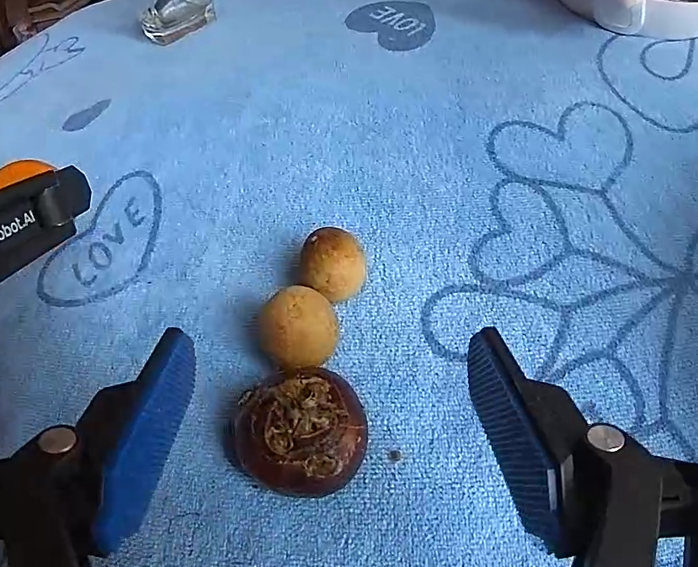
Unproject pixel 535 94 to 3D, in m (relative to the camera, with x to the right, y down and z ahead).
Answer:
(0.100, -0.097, 0.248)

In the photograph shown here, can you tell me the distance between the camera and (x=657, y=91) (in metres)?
0.24

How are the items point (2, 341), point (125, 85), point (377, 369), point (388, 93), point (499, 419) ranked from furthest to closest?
point (125, 85) → point (388, 93) → point (2, 341) → point (377, 369) → point (499, 419)

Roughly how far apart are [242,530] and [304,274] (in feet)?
0.30

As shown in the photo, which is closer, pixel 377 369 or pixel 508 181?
pixel 377 369

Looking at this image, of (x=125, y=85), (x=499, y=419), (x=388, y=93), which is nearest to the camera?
(x=499, y=419)

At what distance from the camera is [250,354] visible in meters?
0.18

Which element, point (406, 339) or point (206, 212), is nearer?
point (406, 339)

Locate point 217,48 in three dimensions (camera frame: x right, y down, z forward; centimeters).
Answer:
(-9.3, -16.4, 33.0)

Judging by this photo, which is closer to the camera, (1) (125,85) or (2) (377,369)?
(2) (377,369)

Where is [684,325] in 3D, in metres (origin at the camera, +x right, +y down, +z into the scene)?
(0.122, 0.020, 0.161)

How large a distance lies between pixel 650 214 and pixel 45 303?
10.51 inches

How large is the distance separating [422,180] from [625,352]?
0.11 meters

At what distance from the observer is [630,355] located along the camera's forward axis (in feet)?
0.52

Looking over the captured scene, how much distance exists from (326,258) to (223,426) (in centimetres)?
6.8

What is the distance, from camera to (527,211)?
203 mm

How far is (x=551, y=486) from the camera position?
0.07 m

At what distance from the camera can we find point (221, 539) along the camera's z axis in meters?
0.14

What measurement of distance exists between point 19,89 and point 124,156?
187mm

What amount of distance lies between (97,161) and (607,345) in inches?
10.43

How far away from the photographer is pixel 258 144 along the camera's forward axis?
9.91 inches

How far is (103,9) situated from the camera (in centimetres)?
43.0

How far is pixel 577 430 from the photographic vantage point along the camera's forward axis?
82 millimetres
